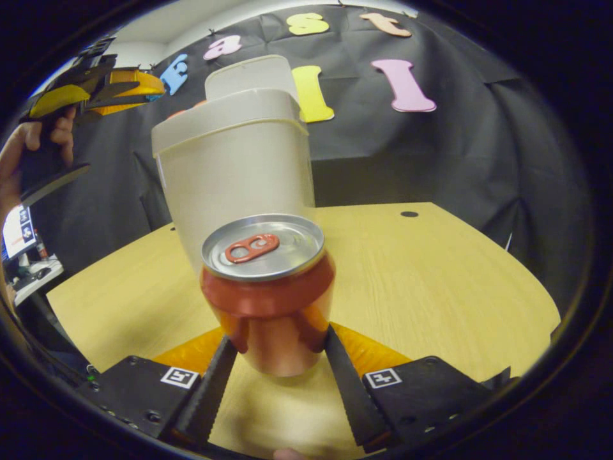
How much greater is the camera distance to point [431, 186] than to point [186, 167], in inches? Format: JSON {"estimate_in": 16.3}
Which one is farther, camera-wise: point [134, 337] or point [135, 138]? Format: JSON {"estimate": "point [135, 138]"}
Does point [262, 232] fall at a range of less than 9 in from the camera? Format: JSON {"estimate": true}
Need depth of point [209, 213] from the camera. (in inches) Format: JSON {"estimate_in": 8.8}
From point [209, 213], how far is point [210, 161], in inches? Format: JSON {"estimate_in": 2.8}
